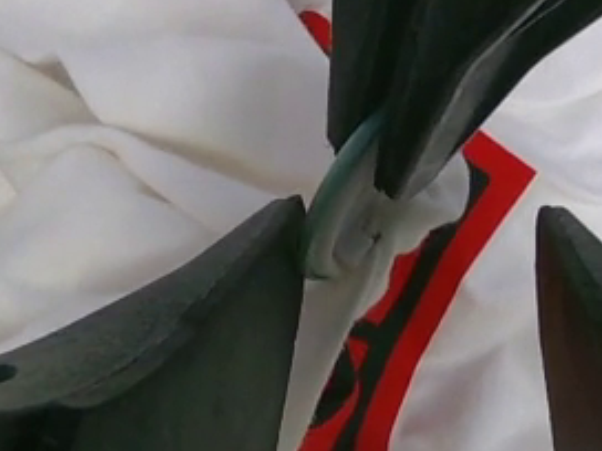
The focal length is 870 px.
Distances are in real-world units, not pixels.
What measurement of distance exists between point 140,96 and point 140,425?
0.502 ft

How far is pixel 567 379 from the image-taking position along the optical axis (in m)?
0.10

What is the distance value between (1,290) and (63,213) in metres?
0.02

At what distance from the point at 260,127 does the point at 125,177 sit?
3.4 centimetres

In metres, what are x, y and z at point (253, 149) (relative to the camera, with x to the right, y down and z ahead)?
(-0.011, -0.019, 0.216)

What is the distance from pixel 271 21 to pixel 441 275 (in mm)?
98

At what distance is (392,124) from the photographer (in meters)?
0.12

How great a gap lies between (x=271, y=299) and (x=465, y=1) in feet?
0.17

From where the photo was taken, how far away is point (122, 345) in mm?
90

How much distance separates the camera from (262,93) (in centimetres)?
21.9

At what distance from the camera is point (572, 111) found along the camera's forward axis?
30.3cm

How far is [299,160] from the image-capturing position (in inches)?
8.54

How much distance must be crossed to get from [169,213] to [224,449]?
11.8cm

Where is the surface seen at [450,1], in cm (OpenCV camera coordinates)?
(1.7, -2.6, 9.6)

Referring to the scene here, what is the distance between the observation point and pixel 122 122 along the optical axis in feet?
0.73

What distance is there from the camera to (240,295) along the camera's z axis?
10.7 cm

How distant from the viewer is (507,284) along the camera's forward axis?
0.28 meters

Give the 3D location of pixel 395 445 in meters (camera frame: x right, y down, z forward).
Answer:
(0.030, 0.069, 0.281)
